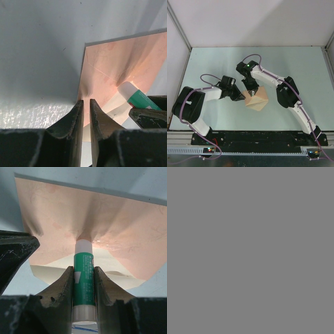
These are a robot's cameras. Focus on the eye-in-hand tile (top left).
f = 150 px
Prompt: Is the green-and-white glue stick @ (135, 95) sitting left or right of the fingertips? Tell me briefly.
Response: Right, as far as I can tell.

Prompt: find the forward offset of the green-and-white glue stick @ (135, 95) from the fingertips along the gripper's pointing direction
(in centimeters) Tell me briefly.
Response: About 1.0cm.

